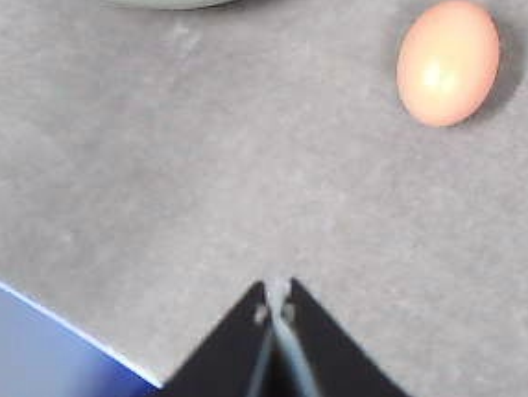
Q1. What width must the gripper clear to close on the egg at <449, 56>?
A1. Around 43 mm across.

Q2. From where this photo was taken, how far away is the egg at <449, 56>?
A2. Close to 358 mm.

